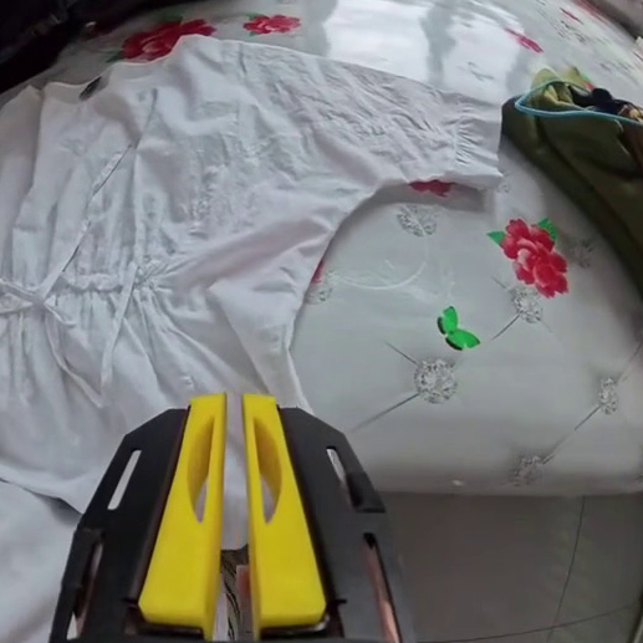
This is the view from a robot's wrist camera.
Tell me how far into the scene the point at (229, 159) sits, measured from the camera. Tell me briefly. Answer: Along the camera's viewing axis, the point at (229, 159) is 30.0 cm out.
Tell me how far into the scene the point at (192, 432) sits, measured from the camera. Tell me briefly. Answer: Along the camera's viewing axis, the point at (192, 432) is 8.9 cm out.
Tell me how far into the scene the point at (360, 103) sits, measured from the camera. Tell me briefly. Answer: Along the camera's viewing axis, the point at (360, 103) is 32.7 cm out.
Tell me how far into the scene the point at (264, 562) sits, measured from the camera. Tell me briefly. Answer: Along the camera's viewing axis, the point at (264, 562) is 5.6 cm out.
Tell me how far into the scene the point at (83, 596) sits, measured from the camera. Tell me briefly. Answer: Along the camera's viewing axis, the point at (83, 596) is 4.0 cm out.
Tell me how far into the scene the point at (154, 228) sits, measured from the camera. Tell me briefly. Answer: Along the camera's viewing axis, the point at (154, 228) is 27.8 cm out.
